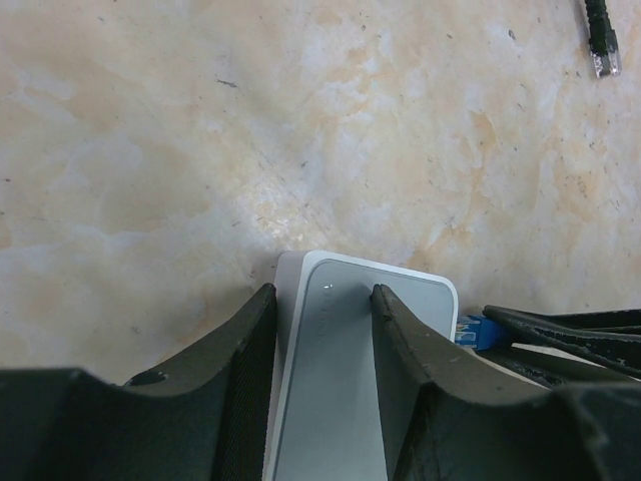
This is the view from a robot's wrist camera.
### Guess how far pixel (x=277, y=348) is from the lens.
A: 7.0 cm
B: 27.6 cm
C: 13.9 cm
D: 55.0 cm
C

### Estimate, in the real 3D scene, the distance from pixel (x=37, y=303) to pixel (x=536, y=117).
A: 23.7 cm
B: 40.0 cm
A

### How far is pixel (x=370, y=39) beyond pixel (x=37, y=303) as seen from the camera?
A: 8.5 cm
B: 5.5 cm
B

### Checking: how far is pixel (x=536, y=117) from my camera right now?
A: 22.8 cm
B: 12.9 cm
A

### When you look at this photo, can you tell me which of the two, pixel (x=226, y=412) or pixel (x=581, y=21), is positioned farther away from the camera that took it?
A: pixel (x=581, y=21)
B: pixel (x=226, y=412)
A

